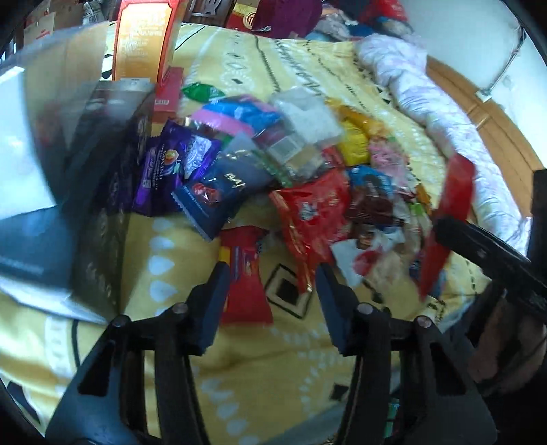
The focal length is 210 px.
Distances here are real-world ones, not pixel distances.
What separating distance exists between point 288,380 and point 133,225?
0.549 ft

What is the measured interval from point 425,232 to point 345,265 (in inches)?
7.22

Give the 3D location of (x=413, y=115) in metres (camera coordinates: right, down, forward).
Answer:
(0.576, -0.409, 0.621)

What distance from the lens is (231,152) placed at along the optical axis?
0.516ft

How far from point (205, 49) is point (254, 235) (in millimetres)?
555

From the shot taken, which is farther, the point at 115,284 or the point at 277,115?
the point at 277,115

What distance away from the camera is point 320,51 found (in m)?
0.916

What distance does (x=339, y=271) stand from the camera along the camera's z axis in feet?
0.556

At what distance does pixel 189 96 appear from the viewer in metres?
0.258

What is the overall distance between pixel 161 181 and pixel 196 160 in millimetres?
34

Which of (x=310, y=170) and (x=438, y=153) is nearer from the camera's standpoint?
(x=310, y=170)

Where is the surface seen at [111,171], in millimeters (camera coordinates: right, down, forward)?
(-85, -25, 88)

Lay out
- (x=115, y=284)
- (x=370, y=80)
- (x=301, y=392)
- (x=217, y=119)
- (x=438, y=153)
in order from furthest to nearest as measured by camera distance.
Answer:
1. (x=370, y=80)
2. (x=438, y=153)
3. (x=217, y=119)
4. (x=301, y=392)
5. (x=115, y=284)

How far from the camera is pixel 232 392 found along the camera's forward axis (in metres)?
0.103

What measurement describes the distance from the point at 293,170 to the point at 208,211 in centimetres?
7.1

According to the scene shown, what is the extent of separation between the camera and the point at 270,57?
0.548 meters

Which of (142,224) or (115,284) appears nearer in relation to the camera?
(115,284)

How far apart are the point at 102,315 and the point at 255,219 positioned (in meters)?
0.140

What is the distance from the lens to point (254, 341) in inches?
4.78

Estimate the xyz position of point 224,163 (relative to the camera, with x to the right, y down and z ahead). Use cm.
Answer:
(-3.5, -4.1, 15.5)

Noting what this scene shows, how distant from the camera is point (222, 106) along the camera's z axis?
166mm

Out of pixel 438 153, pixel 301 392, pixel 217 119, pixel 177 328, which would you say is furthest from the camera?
pixel 438 153

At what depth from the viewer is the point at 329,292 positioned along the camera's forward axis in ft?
0.292
